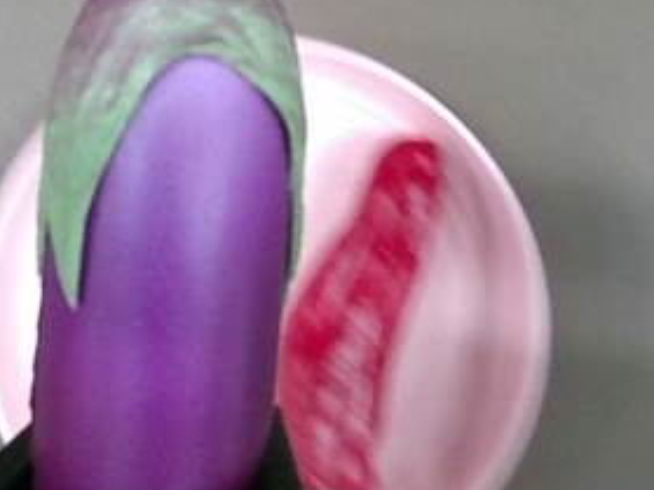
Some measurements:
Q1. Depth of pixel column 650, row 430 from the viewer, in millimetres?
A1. Its depth is about 360 mm.

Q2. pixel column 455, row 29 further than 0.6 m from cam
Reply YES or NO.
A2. NO

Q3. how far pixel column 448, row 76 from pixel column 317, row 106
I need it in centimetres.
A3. approx 5.1 cm

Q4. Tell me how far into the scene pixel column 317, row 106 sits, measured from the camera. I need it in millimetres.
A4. 334 mm.

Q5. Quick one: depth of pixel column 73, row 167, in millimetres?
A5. Approximately 107 mm.

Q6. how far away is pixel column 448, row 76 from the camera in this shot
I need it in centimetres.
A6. Pixel column 448, row 76 sits about 34.2 cm away.

